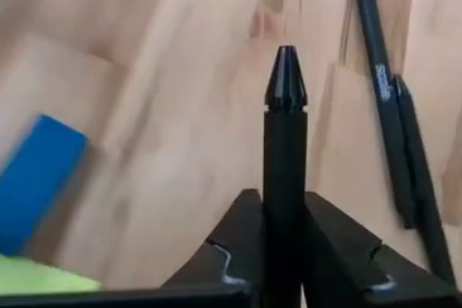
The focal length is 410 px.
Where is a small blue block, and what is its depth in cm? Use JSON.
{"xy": [28, 187], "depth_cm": 14.5}
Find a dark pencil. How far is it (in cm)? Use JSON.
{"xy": [285, 95], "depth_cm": 8.8}
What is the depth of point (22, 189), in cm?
14.4
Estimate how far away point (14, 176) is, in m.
0.144
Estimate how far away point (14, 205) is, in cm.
14.2
